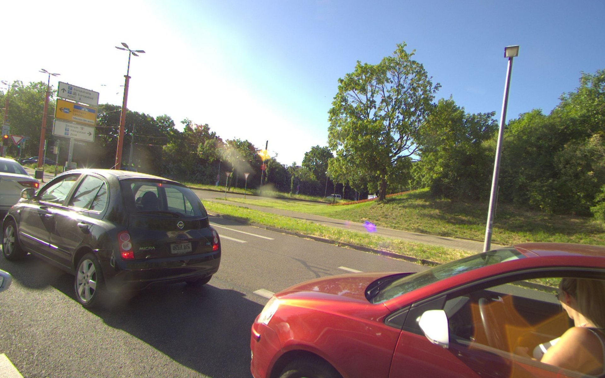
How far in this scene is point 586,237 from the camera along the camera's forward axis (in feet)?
46.4

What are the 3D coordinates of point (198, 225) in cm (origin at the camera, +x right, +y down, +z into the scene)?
(-142, 36, 418)

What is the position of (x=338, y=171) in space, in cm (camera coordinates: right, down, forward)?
(299, -215, 2688)

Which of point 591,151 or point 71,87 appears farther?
point 71,87

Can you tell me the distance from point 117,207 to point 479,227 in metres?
17.2

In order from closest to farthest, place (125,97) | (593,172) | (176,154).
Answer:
(593,172)
(125,97)
(176,154)

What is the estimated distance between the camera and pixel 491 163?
19.8 meters

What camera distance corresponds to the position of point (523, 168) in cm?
1848

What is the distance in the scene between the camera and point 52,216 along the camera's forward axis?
4020 mm

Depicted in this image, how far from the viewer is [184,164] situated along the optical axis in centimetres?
7334

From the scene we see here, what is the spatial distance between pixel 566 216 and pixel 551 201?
0.93 meters

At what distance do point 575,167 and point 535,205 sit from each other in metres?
2.67

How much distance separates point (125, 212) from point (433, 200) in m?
21.3

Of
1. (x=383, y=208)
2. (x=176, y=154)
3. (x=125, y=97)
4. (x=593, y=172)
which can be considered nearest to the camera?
(x=593, y=172)

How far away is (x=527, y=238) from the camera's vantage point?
14.7 metres

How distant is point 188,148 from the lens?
78099 mm

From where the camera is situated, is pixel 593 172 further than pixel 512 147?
No

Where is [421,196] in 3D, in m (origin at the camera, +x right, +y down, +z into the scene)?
(8.69, -0.05, 23.03)

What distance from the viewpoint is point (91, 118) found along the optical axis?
68.0 feet

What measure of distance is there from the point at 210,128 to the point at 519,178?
236ft

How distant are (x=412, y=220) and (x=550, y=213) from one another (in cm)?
690

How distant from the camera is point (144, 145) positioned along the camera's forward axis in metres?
62.7
